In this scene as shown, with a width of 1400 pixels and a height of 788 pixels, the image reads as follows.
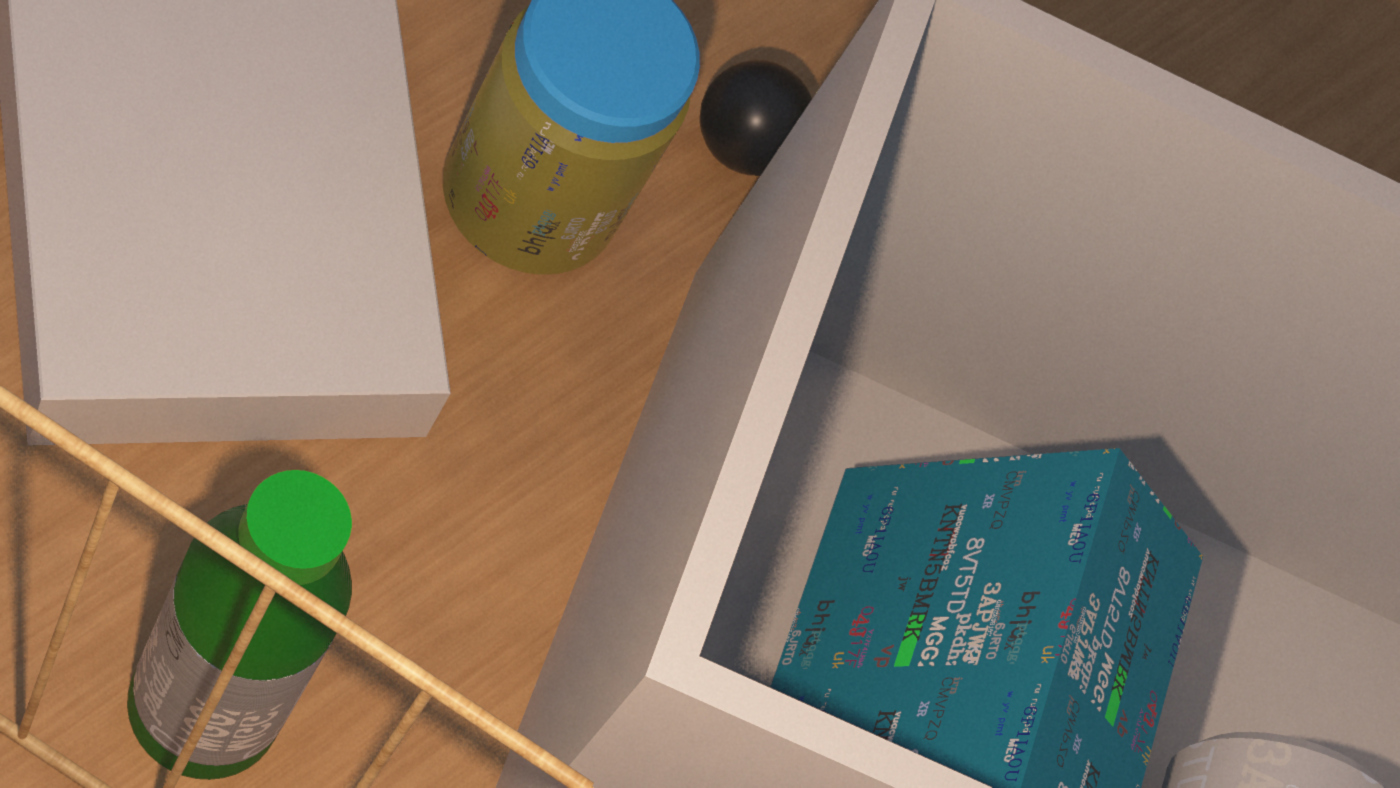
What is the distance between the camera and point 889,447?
3.712 feet

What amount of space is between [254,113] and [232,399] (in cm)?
10.8

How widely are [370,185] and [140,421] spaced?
0.12 metres

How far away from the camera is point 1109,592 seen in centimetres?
99.9

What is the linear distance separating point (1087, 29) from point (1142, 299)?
230 mm

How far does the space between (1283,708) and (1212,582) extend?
2.07 inches

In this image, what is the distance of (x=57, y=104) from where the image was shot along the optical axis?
1.05 m

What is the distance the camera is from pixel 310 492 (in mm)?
882

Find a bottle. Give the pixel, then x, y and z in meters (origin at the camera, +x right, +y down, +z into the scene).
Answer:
(215,616), at (-0.140, 0.064, 0.901)

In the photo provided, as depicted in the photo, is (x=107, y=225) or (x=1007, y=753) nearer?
(x=1007, y=753)

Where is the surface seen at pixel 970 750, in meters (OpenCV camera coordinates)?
(0.084, 0.111, 0.967)

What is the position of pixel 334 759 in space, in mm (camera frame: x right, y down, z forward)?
(-119, 119, 1019)

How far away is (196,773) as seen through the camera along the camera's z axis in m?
1.00

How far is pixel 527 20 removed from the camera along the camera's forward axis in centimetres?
103.1

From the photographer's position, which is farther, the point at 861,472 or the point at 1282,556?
the point at 1282,556

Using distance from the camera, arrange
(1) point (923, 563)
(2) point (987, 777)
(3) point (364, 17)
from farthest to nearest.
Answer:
(3) point (364, 17) → (1) point (923, 563) → (2) point (987, 777)

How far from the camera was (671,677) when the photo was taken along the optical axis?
0.82 metres

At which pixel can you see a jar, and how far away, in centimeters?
(569, 129), 103.2 centimeters

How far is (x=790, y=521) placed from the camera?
3.628 feet
